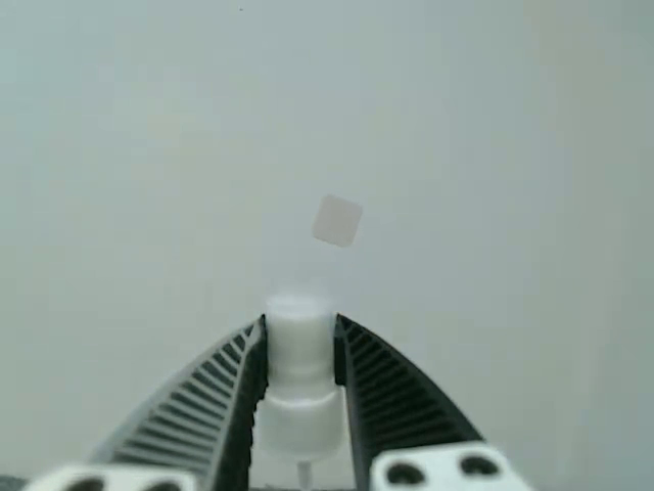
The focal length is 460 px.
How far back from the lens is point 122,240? 0.450 metres.
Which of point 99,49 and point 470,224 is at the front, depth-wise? Point 99,49.
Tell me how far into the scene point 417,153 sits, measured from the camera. 0.482 metres.
